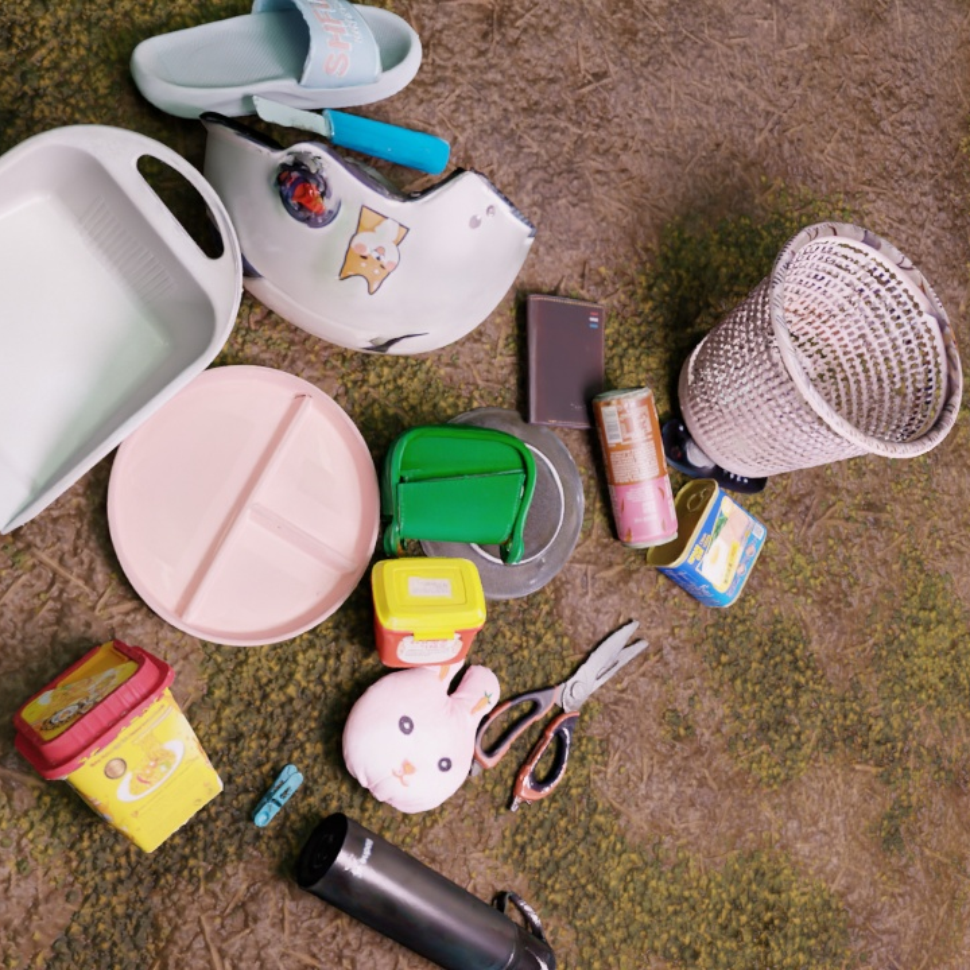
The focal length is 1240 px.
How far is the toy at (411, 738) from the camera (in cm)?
106.9
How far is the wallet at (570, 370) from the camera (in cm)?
116.8
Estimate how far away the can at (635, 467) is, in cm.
117.0
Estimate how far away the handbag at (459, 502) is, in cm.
106.8
